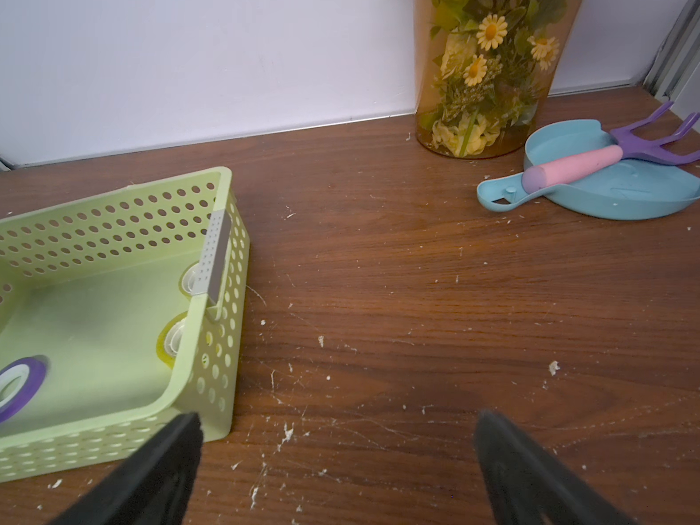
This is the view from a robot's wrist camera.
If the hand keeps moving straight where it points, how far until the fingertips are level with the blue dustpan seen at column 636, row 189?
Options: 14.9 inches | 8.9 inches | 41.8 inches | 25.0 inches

8.9 inches

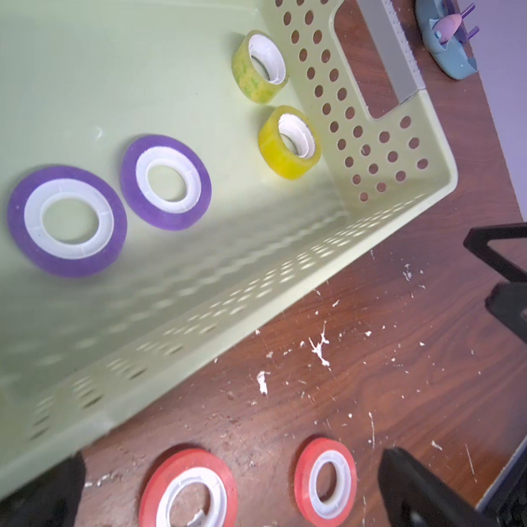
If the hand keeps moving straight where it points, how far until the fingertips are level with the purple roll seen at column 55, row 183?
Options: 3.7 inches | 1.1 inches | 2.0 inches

3.7 inches

